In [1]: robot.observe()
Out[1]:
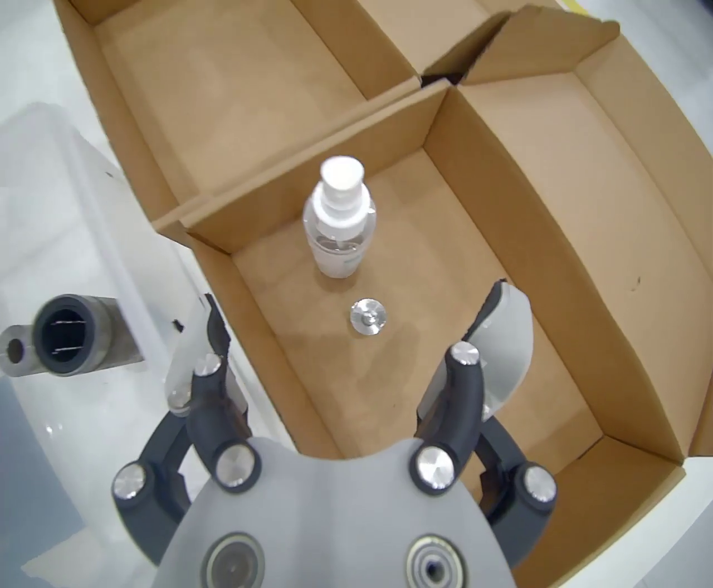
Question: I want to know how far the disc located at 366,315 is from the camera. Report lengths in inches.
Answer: 8.7

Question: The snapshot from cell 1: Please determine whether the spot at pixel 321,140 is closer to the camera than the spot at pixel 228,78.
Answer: yes

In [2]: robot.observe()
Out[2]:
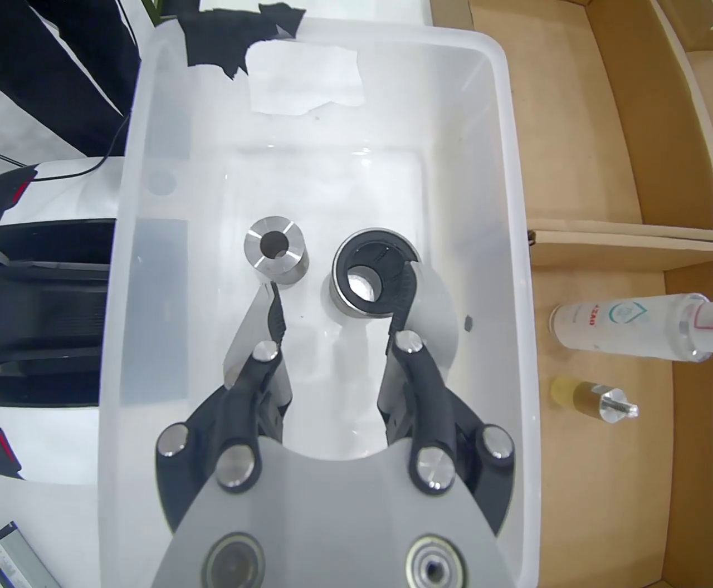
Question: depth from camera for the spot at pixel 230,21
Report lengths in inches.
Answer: 5.2

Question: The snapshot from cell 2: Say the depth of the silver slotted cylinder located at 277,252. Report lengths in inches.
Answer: 6.9

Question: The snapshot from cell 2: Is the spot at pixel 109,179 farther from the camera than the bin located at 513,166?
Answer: yes

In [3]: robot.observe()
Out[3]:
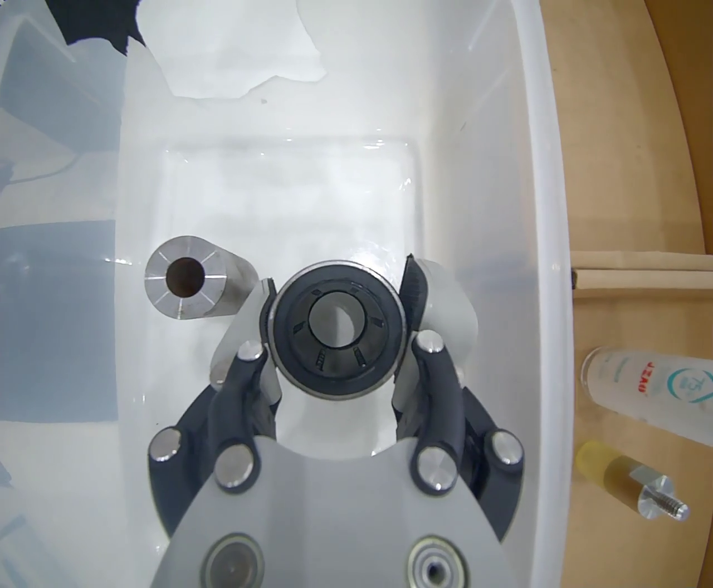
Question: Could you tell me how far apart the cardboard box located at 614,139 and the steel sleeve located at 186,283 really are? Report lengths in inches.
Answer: 11.4

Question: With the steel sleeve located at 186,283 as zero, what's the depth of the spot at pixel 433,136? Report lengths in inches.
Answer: 1.3

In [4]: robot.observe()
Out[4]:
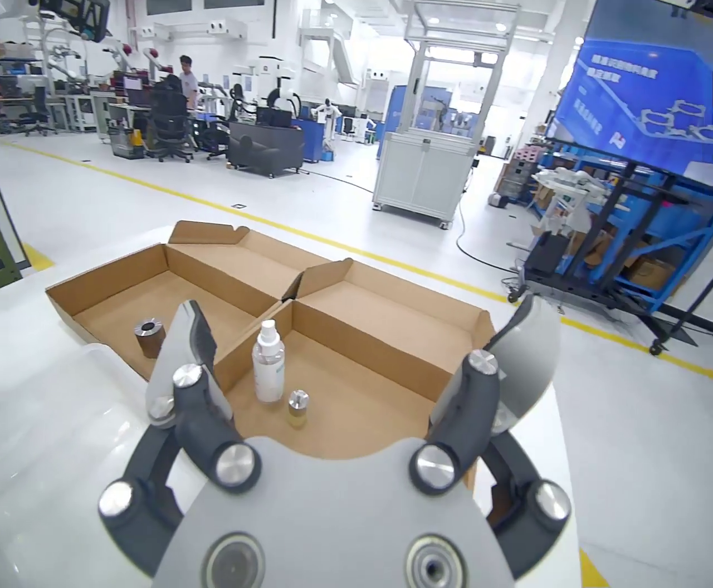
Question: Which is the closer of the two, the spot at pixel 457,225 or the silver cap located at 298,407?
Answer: silver cap located at 298,407

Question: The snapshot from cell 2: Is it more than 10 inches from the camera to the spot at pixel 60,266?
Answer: yes

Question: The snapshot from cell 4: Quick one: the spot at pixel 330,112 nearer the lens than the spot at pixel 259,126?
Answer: no

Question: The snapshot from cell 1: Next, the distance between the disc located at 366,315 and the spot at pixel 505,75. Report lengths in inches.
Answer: 8.7

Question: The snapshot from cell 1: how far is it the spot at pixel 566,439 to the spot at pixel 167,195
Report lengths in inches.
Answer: 15.7

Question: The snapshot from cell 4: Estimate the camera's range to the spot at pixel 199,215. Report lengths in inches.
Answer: 99.3

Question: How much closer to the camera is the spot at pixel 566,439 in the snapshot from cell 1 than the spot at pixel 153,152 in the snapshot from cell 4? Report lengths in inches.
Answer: 150.1

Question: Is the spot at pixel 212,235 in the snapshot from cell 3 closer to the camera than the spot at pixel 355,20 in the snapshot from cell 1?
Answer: yes

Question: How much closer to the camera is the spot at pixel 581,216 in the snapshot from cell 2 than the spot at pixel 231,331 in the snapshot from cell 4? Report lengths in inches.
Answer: 9.3

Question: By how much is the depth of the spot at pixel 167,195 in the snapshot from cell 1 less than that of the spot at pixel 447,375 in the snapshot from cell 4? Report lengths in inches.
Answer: 6.5

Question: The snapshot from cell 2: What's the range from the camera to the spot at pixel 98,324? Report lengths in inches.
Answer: 19.2

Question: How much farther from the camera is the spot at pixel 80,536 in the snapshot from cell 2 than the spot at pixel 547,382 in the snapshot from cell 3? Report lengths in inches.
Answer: 14.2

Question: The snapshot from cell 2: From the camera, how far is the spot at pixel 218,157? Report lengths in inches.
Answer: 8.8

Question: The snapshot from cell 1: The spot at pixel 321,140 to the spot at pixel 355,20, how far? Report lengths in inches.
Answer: 4.9

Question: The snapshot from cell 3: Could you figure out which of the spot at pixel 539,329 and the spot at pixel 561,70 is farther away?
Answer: spot at pixel 561,70

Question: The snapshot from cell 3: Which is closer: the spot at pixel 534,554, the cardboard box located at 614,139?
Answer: spot at pixel 534,554

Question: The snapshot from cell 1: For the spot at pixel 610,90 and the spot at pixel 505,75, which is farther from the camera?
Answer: spot at pixel 610,90

